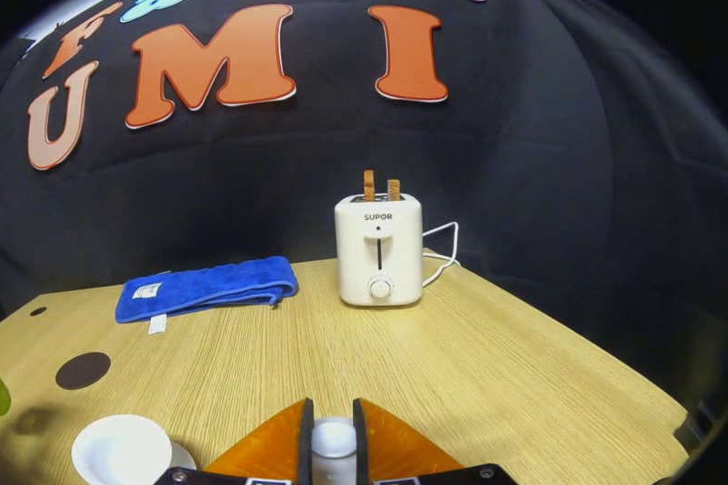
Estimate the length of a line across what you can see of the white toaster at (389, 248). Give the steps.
True span ≈ 12.2 cm
Opposite edges: (336, 250), (421, 248)
Span in pixels = sqrt((421 - 336)^2 + (250 - 248)^2) = 85 px
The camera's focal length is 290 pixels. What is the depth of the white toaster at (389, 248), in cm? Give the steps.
Distance = focal length * true span / span in pixels = 290 * 12.2 / 85 = 41.6 cm
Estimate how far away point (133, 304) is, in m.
0.472
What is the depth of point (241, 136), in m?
0.513
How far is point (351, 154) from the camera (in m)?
0.560
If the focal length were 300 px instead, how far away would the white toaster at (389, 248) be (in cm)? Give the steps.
Distance = focal length * true span / span in pixels = 300 * 12.2 / 85 = 43.1 cm
